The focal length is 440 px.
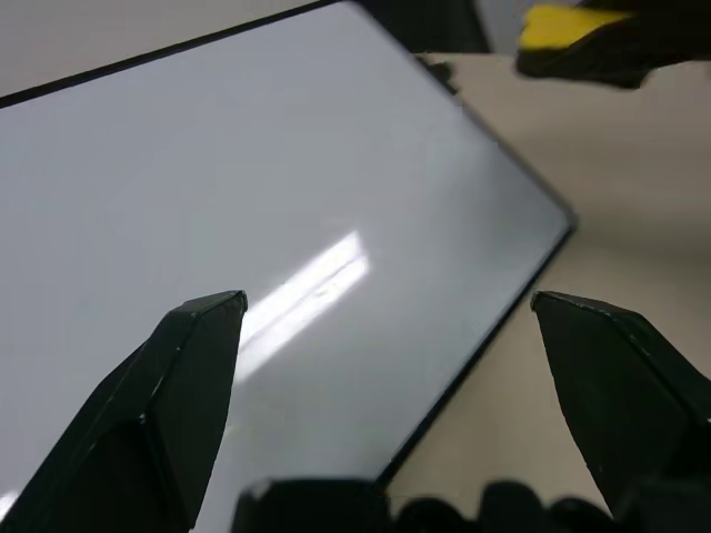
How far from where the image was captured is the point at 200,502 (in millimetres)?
72

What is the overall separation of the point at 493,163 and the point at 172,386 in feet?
0.83

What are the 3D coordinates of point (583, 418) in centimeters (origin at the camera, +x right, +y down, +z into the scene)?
(4.3, 2.9, 8.2)

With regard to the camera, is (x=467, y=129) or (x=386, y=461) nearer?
(x=386, y=461)

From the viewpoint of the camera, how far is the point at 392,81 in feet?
0.88

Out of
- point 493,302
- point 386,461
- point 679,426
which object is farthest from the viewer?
point 493,302

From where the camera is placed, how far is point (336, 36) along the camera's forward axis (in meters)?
0.26

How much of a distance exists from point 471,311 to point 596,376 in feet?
0.46

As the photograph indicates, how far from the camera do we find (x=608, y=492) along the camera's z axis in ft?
0.25

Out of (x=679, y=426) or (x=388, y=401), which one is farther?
(x=388, y=401)

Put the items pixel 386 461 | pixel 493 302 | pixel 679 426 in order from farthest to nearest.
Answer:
pixel 493 302, pixel 386 461, pixel 679 426

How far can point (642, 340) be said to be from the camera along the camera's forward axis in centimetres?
7.0

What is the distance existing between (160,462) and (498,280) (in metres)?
0.20

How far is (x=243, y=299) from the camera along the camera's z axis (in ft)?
0.35

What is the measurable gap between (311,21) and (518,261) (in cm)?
18.7

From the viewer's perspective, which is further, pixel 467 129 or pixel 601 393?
pixel 467 129

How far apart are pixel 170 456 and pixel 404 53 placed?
0.28 meters

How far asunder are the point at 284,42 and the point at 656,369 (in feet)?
0.80

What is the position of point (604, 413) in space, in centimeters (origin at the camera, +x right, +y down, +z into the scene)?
(4.4, 2.5, 7.6)

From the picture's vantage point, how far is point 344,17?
273 millimetres

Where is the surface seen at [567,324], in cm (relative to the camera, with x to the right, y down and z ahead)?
(4.3, 1.2, 8.9)

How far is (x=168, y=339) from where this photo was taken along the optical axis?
0.226 feet

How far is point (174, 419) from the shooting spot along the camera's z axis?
0.06 m
